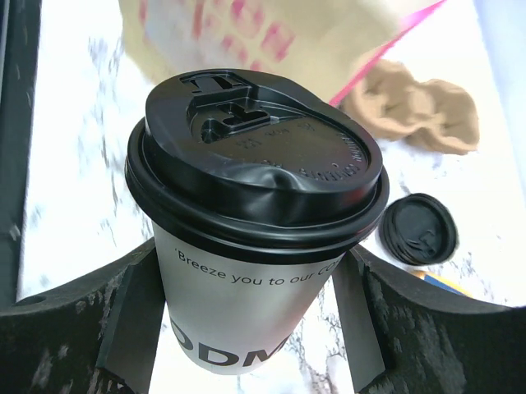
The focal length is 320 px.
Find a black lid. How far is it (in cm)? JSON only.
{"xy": [419, 235], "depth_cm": 41.4}
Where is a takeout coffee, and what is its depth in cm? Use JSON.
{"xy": [258, 182], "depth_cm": 7.7}
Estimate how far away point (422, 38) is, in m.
0.558
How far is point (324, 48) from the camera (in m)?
0.178
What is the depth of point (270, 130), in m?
0.107
